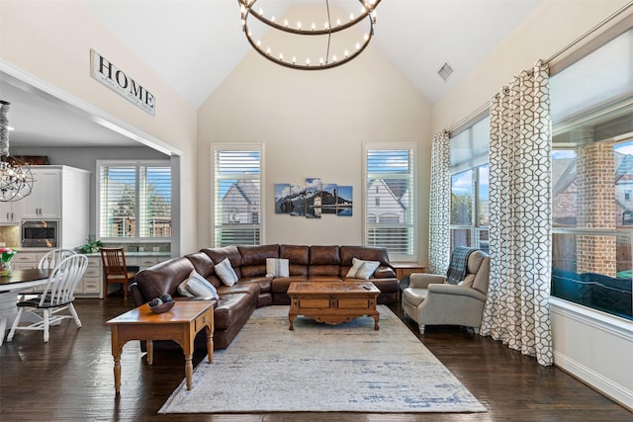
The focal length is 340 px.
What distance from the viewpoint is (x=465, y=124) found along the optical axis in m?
5.27

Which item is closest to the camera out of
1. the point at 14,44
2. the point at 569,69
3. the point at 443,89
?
the point at 14,44

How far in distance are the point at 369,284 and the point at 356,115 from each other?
355 centimetres

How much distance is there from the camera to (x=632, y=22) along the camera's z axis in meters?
2.48

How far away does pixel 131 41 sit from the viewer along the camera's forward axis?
4281 millimetres

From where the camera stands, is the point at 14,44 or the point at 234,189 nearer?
the point at 14,44

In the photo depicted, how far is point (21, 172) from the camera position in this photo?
16.2ft

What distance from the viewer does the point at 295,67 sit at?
306 cm

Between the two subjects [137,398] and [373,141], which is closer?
[137,398]

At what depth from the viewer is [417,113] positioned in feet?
22.3

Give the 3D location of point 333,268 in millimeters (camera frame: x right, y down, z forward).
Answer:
(315, 1043, 6188)

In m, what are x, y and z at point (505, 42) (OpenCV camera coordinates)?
(2.28, -2.04, 4.10)

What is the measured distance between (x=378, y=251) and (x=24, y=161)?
7110 millimetres

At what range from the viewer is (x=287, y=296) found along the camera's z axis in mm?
5594

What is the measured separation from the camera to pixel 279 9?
20.6ft

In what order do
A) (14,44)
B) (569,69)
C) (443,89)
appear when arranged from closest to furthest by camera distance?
(14,44) → (569,69) → (443,89)

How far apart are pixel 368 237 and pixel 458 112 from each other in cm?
280

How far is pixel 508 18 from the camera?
3.85 m

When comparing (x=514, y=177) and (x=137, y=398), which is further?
(x=514, y=177)

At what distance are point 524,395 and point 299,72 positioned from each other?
6213 millimetres

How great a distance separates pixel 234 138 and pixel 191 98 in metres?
1.08

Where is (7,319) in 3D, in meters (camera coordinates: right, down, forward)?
(-3.92, 1.38, 4.32)

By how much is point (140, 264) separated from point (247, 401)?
486 centimetres
